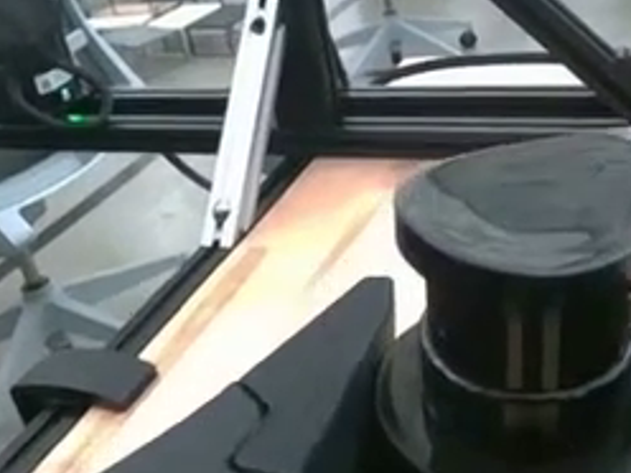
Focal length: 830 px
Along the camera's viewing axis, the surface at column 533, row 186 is 3.1 inches out.
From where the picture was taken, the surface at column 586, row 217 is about 2.9 inches away.
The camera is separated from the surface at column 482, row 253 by 2.8 inches.
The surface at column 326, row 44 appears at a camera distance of 19.3 inches.
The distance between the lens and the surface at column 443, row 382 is 3.1 inches.
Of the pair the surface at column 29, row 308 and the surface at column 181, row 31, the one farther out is the surface at column 181, row 31.
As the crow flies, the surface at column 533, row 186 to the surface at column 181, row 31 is 126.5 inches.
